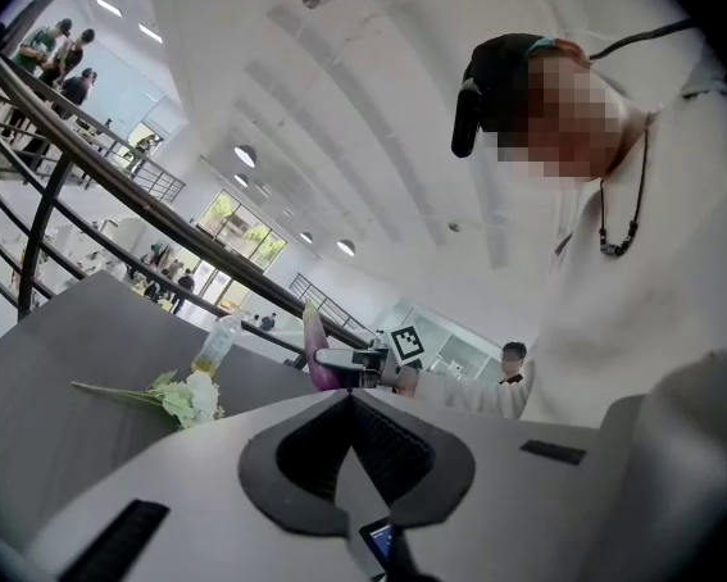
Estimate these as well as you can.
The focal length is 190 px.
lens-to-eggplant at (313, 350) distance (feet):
1.0
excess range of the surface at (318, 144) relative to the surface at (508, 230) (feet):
2.1
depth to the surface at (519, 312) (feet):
10.0
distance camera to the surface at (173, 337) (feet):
1.3
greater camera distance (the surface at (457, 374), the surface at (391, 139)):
surface at (457, 374)
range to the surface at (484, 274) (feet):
12.4
